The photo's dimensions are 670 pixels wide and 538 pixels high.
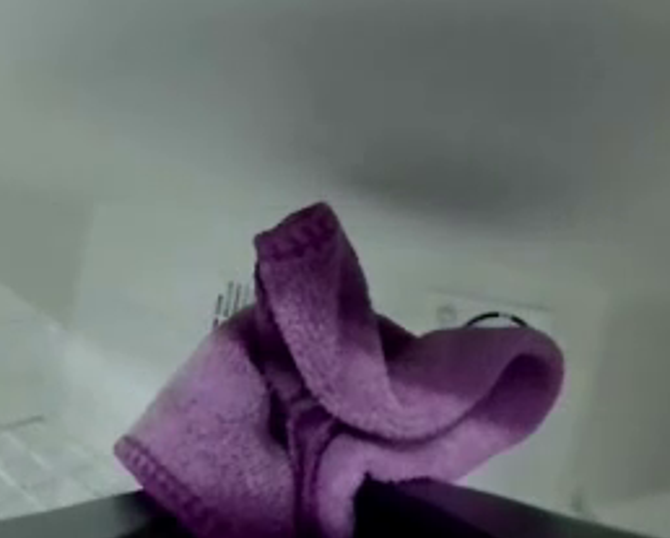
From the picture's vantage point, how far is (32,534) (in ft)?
0.151

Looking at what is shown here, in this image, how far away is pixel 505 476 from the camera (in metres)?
0.152

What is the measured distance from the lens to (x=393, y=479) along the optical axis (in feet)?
0.267

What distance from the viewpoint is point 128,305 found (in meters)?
0.222

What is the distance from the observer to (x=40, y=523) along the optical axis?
0.162 ft

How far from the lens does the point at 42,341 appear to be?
0.243m

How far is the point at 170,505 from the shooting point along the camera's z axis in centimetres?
6.2

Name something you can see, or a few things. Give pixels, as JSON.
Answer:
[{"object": "cloth", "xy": [328, 404]}, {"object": "white inner wall", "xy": [510, 11]}]

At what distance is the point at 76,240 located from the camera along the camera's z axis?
0.802 ft
